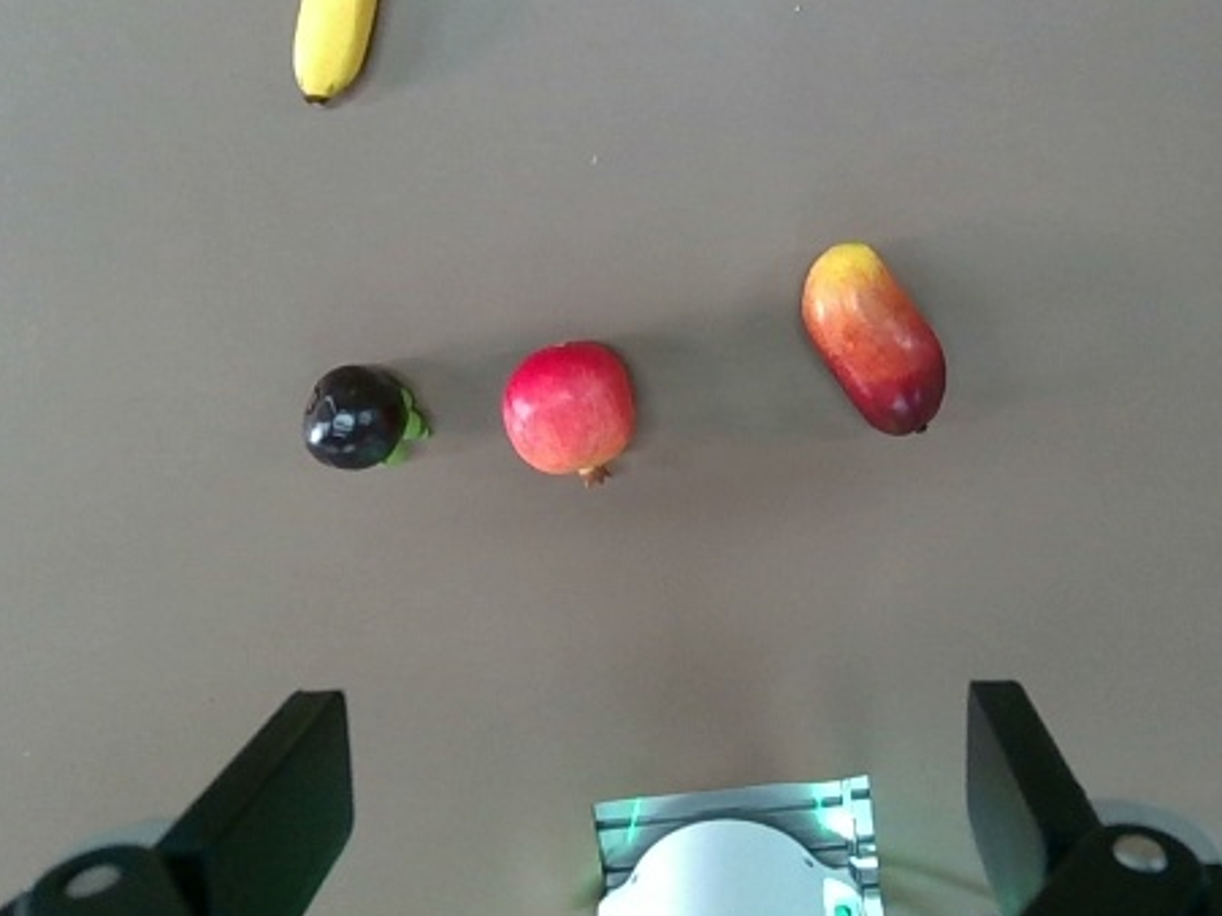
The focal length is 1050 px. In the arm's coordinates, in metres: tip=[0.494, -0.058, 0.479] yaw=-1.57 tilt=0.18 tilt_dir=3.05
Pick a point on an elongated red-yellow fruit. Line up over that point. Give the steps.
Elongated red-yellow fruit: at (871, 334)
Spot straight below the gripper: (726, 205)
Gap right in the image ≈ 0.081 m
Gap up in the image ≈ -0.068 m
Image right, in the arm's axes = (cos(yaw), sin(yaw)) = (cos(-1.57), sin(-1.57)) = (0.001, -1.000)
Image up, in the arm's axes = (-sin(yaw), cos(yaw)) = (1.000, 0.001)
Move = gap right * image right + gap up * image up = 0.081 * (0.001, -1.000) + (-0.068) * (1.000, 0.001) = (-0.068, -0.081) m
Target = tip + move = (0.494, -0.058) + (-0.068, -0.081) = (0.426, -0.139) m
Length of the move = sqrt((-0.068)^2 + (-0.081)^2) = 0.106 m
Already lined up (within 0.02 m)? 0.106 >= 0.02, so no
